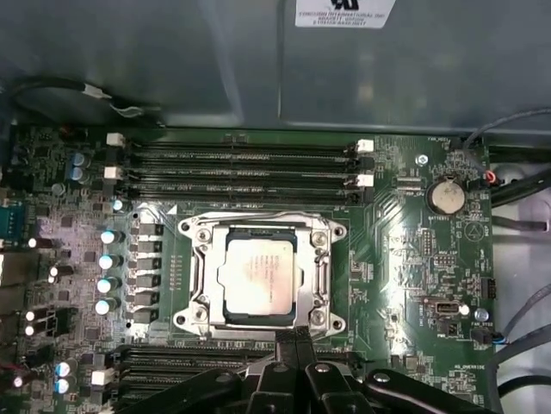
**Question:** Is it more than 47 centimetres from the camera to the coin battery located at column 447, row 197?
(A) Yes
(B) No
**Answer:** (B)

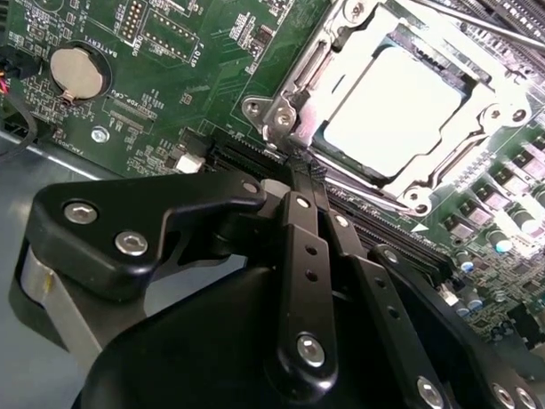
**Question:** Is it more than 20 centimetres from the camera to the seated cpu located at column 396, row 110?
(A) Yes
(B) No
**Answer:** (B)

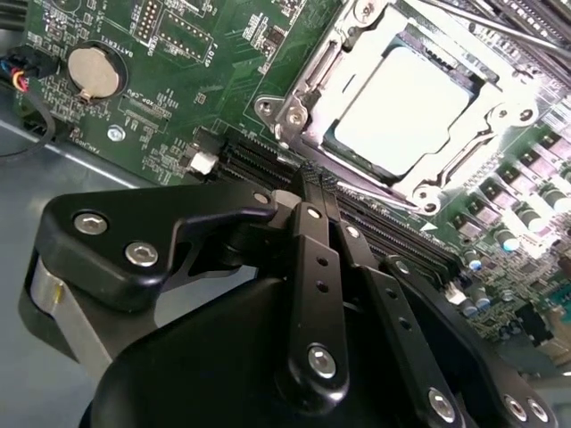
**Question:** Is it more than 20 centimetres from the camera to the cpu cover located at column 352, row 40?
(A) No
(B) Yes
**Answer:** (A)

